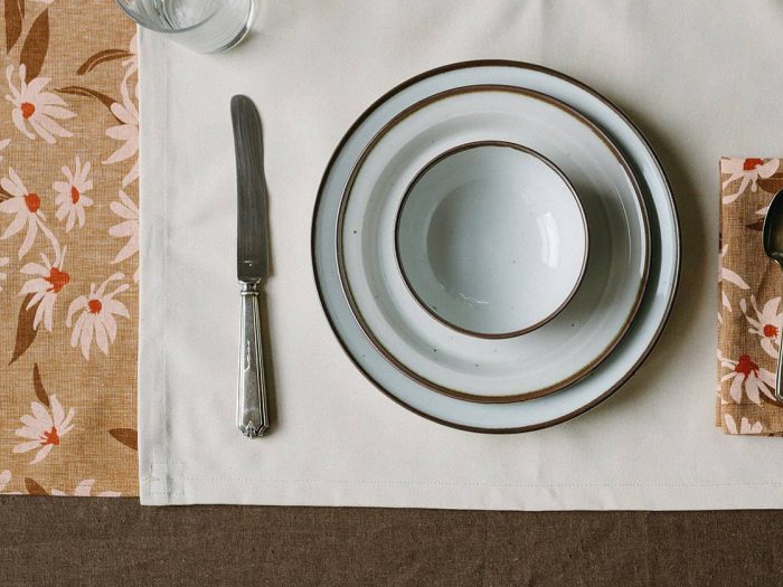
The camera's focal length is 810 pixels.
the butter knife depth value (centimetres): 56.3
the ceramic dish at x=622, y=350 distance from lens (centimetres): 53.2
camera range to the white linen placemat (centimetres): 56.8
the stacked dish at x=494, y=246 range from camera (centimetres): 54.6
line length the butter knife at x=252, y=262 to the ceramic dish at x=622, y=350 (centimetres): 25.9
